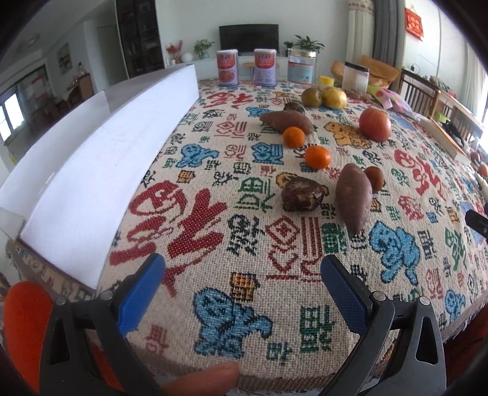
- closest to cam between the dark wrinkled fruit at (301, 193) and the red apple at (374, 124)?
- the dark wrinkled fruit
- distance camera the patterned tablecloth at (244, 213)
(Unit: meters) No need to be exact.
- roughly 0.18 m
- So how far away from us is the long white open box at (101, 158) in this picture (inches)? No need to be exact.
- roughly 6 in
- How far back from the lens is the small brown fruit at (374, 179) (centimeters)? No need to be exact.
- roughly 17 cm
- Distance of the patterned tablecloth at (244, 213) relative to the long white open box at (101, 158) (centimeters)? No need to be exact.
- roughly 15 cm
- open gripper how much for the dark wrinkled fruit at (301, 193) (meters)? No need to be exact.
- roughly 0.04 m
